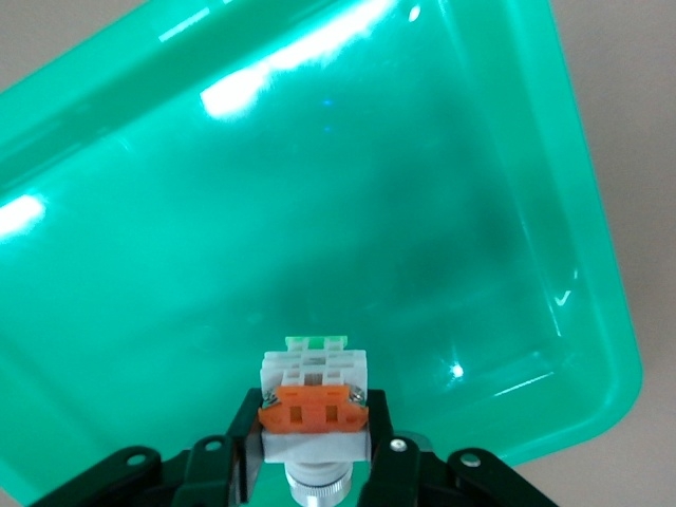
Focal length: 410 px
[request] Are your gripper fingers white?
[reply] No, my gripper fingers are black.
[request] For this image, is the green tray at (592, 317) less than 0.44 m away from the camera?
[reply] Yes
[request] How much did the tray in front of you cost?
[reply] I can't tell what the tray cost from this photo.
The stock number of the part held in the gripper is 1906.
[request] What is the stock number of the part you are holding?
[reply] The stock number of the part I'm holding is 1906.
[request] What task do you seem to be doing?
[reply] Moving a small part over a tray.
[request] In this image, is the spot at (314, 406) over 0.18 m away from the camera?
[reply] No
